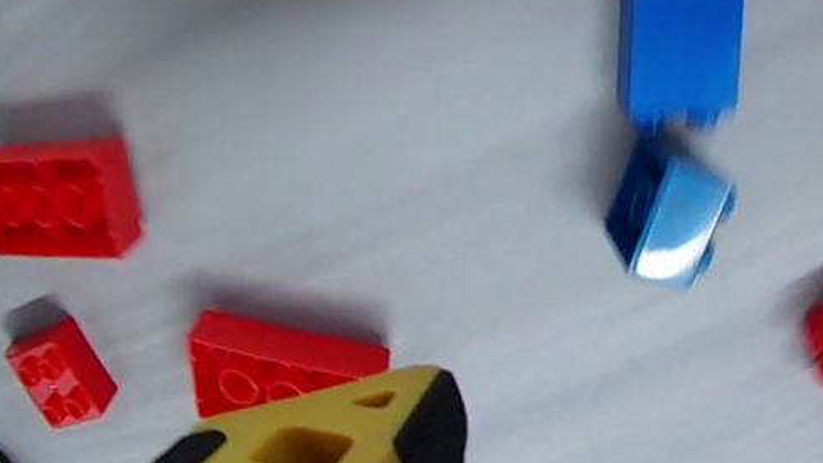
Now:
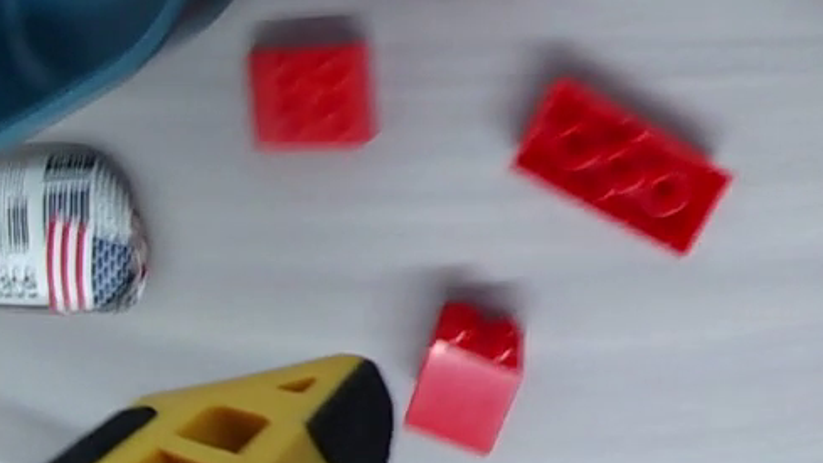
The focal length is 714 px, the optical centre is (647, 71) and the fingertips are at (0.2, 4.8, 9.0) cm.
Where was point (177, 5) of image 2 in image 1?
out of view
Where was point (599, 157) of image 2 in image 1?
[260, 388]
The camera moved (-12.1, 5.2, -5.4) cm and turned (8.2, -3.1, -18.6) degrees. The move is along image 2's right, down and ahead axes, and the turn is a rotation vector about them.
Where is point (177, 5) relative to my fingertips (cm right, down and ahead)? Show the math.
Same point in image 1: out of view, so can't triangulate
Depth ~ 15.4 cm
Right of the camera ~ -12.4 cm
Down from the camera ~ -1.7 cm
Offset = (right, down, depth) - fingertips = (-12.4, -1.7, 15.4) - (0.2, 4.8, 9.0) = (-12.6, -6.5, 6.4) cm
Between the fingers? no
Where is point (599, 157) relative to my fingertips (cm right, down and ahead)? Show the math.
Same point in image 1: (260, 388)
Lens distortion: too large to triangulate
Depth ~ 22.0 cm
Right of the camera = (x - centre x) * depth / focal length = (599 - 647) * 22.0 / 714 = -1.5 cm
Down from the camera = (y - centre y) * depth / focal length = (157 - 71) * 22.0 / 714 = 2.6 cm
Offset = (right, down, depth) - fingertips = (-1.5, 2.6, 22.0) - (0.2, 4.8, 9.0) = (-1.7, -2.2, 13.0) cm
Between the fingers? no
